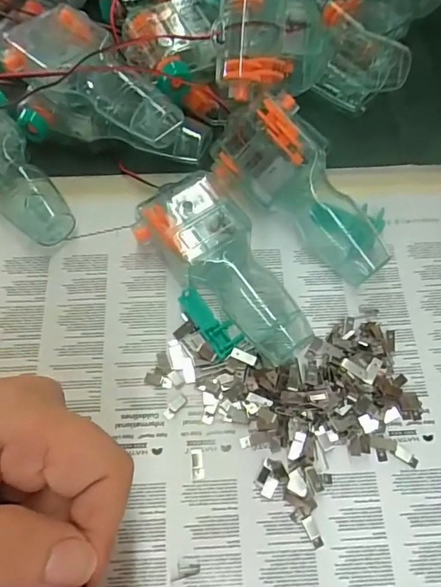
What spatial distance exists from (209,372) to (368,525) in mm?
107

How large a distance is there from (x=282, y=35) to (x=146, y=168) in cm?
11.4

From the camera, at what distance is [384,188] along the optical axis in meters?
0.299

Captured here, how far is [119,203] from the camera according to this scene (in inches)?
11.37

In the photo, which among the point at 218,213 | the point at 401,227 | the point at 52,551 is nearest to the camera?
the point at 52,551

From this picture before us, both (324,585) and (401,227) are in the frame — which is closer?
(324,585)

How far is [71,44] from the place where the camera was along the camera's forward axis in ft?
0.868

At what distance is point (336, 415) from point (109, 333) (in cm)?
13.1

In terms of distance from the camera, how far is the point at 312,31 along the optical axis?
264 mm

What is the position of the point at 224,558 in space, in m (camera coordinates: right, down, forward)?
(0.002, 0.124, 0.212)

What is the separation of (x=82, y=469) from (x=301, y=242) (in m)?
0.182

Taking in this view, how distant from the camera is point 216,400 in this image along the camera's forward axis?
0.239 m

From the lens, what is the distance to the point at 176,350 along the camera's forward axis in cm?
25.0

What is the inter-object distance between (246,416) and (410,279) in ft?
0.425

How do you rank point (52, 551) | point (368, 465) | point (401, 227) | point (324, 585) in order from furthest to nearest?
point (401, 227), point (368, 465), point (324, 585), point (52, 551)

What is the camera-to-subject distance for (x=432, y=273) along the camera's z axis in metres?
0.274

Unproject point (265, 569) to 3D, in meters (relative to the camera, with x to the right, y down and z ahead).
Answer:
(0.021, 0.128, 0.211)

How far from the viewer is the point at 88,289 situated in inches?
10.46

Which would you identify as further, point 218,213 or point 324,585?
point 218,213

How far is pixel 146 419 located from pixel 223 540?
0.225 ft

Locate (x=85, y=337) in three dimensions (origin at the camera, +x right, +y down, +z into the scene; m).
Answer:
(-0.076, 0.025, 0.255)

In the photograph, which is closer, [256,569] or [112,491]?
[112,491]

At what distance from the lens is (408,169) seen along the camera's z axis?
0.306 m
